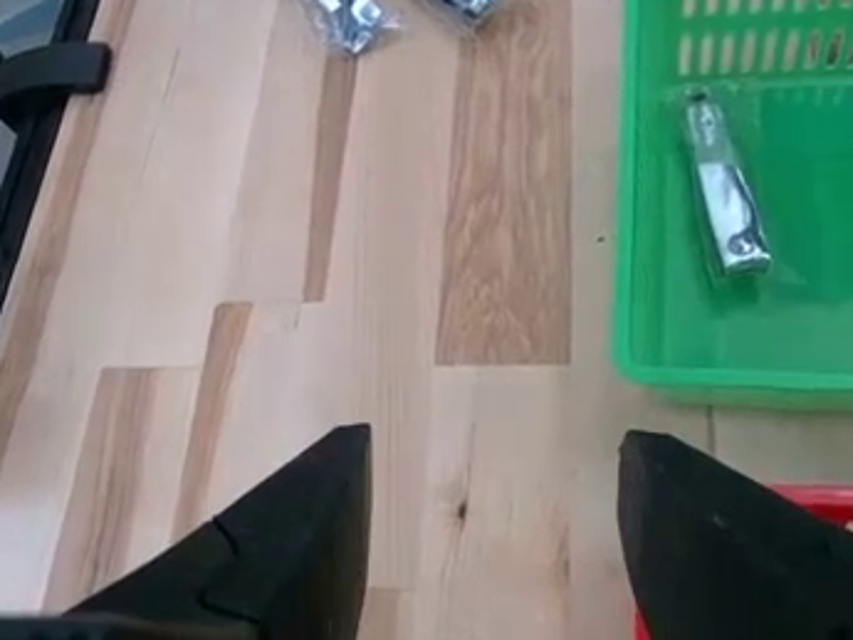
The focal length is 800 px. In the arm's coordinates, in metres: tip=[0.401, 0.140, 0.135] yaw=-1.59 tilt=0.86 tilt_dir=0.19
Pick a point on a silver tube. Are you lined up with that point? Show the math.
Silver tube: pixel (723, 181)
Spot straight below the gripper: (567, 601)
Offset right in the picture ~ 0.063 m
Offset up in the picture ~ 0.129 m
Picture right, in the arm's axes = (cos(yaw), sin(yaw)) = (cos(-1.59), sin(-1.59)) = (-0.019, -1.000)
Picture up, in the arm's axes = (-sin(yaw), cos(yaw)) = (1.000, -0.019)
Move = offset right * picture right + offset up * picture up = 0.063 * (-0.019, -1.000) + 0.129 * (1.000, -0.019) = (0.128, -0.065) m
New position = tip + move = (0.401, 0.140) + (0.128, -0.065) = (0.529, 0.075) m
Length of the move = sqrt(0.128**2 + (-0.065)**2) = 0.144 m
Lined up (within 0.02 m)? 0.144 >= 0.02, so no
